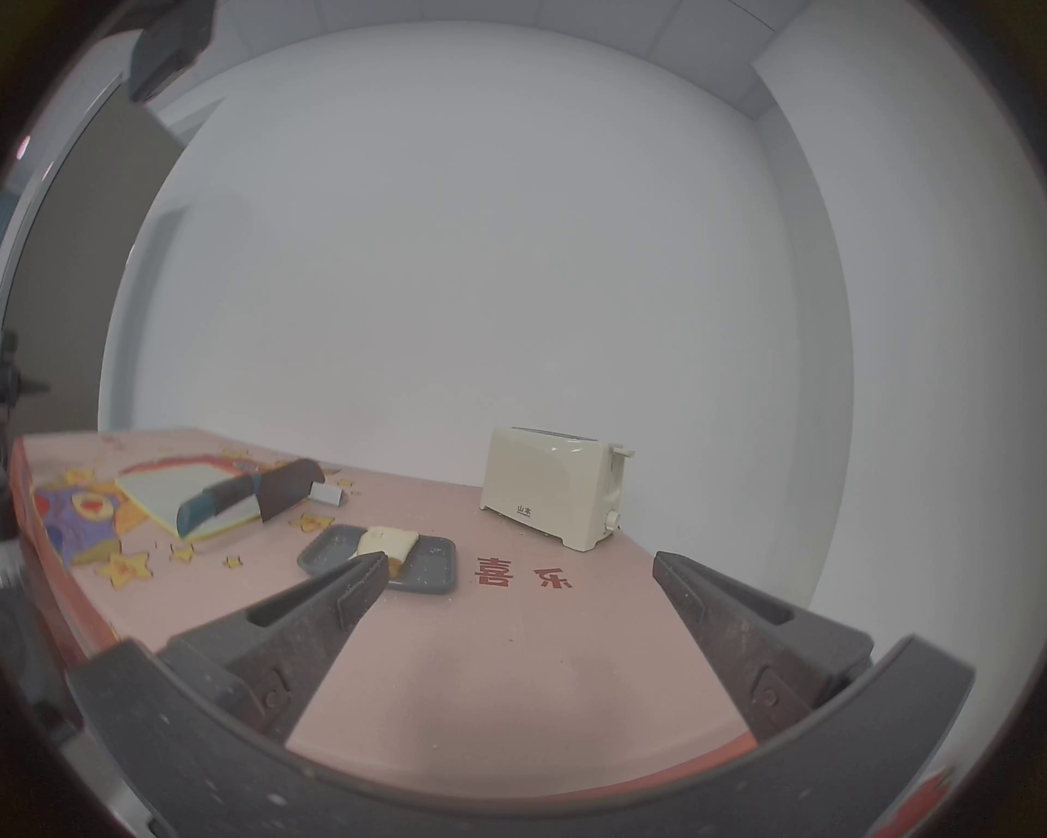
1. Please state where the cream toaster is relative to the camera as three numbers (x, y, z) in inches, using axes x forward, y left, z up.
[16.5, -1.9, -3.8]
